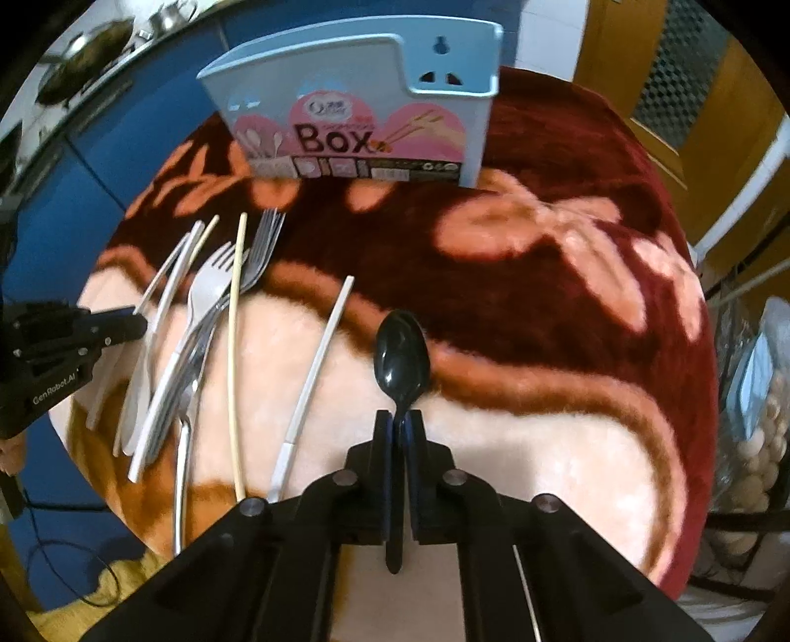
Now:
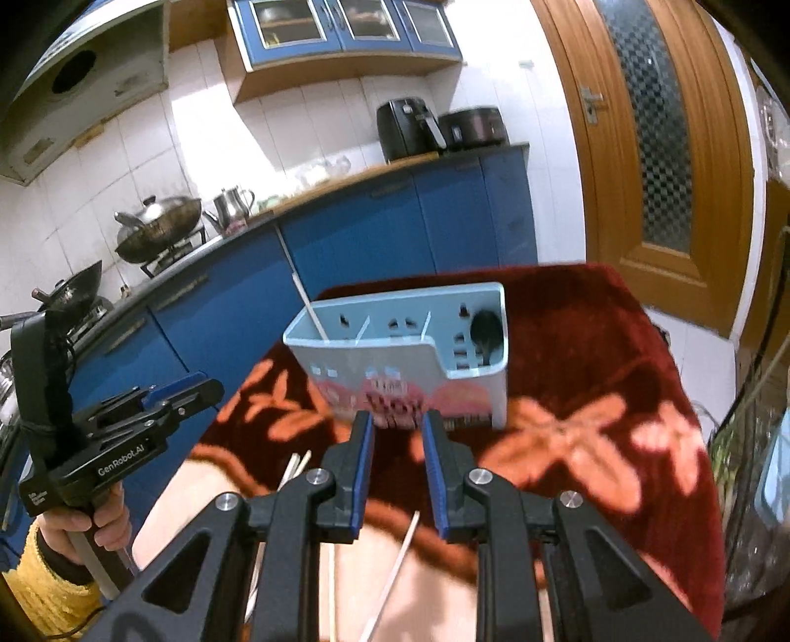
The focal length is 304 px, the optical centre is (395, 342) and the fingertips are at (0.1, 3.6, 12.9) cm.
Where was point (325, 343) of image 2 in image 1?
[248, 58]
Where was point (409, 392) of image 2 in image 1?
[353, 115]
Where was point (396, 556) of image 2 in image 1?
[319, 341]
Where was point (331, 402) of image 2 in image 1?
[250, 151]
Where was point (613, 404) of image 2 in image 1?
[607, 209]
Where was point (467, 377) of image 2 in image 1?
[440, 95]
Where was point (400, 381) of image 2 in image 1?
[343, 100]
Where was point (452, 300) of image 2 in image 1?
[427, 26]
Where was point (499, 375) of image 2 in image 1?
[484, 103]
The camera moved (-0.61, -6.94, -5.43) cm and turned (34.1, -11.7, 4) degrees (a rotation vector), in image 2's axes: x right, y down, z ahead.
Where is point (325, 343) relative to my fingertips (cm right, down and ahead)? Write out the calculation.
Match in image 1: (248, 58)
Lens distortion: too large to triangulate
Depth by eye: about 23.8 cm
Right of the camera: about -5.7 cm
Down from the camera: about 0.1 cm
Offset = (right, down, depth) - fingertips = (-5.7, 0.1, 23.8) - (0.1, 3.6, 12.9) = (-5.8, -3.5, 10.9) cm
Between the fingers? no
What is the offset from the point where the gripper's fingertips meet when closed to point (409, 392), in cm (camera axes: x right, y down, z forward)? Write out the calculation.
Match in image 1: (353, 115)
Lens distortion: too large to triangulate
Depth by eye: about 24.5 cm
Right of the camera = (x - centre x) * depth / focal length = (409 - 395) * 24.5 / 304 = 1.1 cm
Down from the camera = (y - centre y) * depth / focal length = (392 - 342) * 24.5 / 304 = 4.0 cm
Offset = (right, down, depth) - fingertips = (1.1, 4.0, 24.5) - (0.1, 3.6, 12.9) = (1.0, 0.4, 11.6) cm
Between the fingers? no
